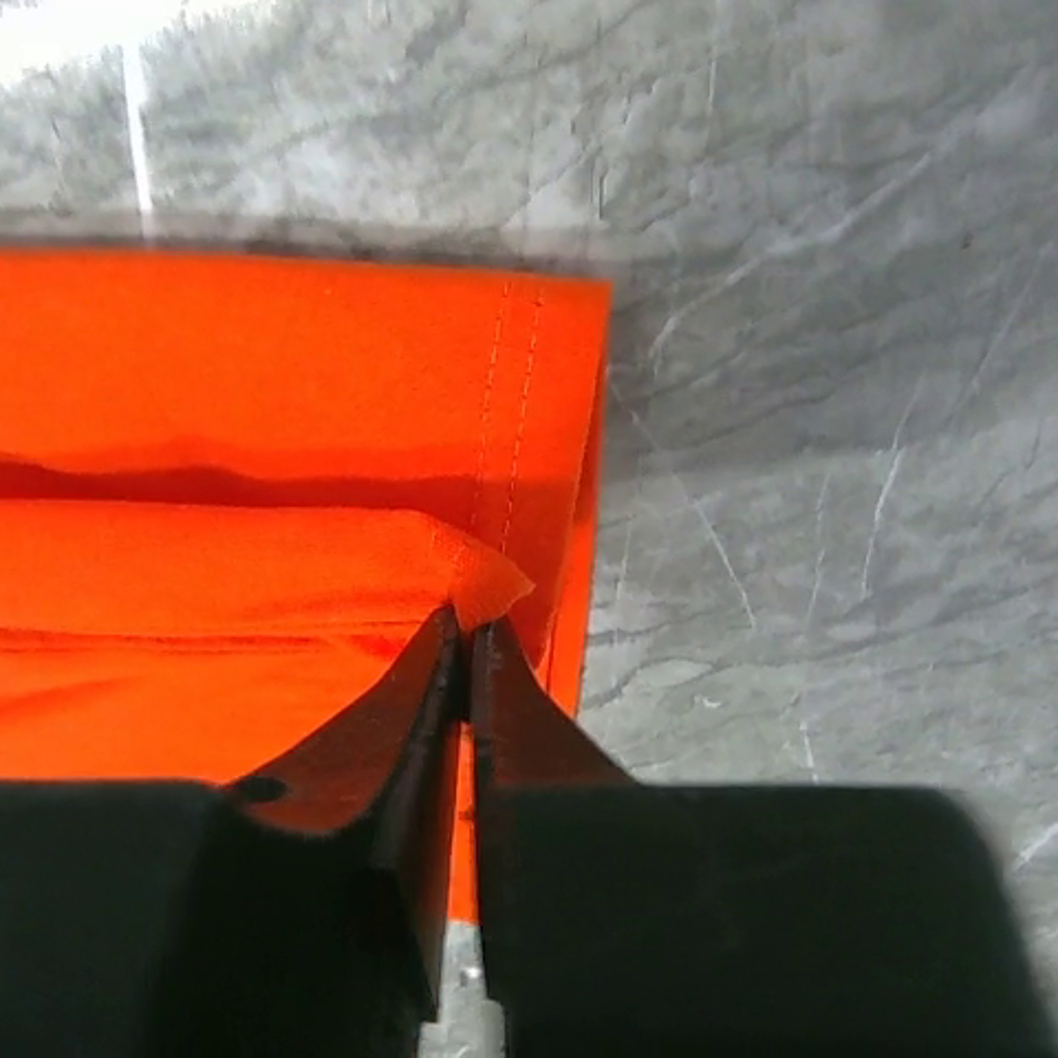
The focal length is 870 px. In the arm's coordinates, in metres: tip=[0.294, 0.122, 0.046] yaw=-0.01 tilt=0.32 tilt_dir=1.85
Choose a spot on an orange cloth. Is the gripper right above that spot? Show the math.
Orange cloth: at (122, 508)
Going straight down, the gripper lands at: (476, 601)
Offset right in the picture ≈ -0.071 m
Offset up in the picture ≈ 0.009 m
Picture right, in the arm's axes = (cos(yaw), sin(yaw)) = (cos(-0.01), sin(-0.01)) = (1.000, -0.010)
Picture up, in the arm's axes = (-sin(yaw), cos(yaw)) = (0.010, 1.000)
Move = offset right × picture right + offset up × picture up = -0.071 × (1.000, -0.010) + 0.009 × (0.010, 1.000) = (-0.071, 0.010) m
Target = tip + move = (0.294, 0.122) + (-0.071, 0.010) = (0.223, 0.132) m
Distance to move = √((-0.071)² + 0.010²) = 0.072 m
Lined up (within 0.02 m)? 0.072 ≥ 0.02, so no
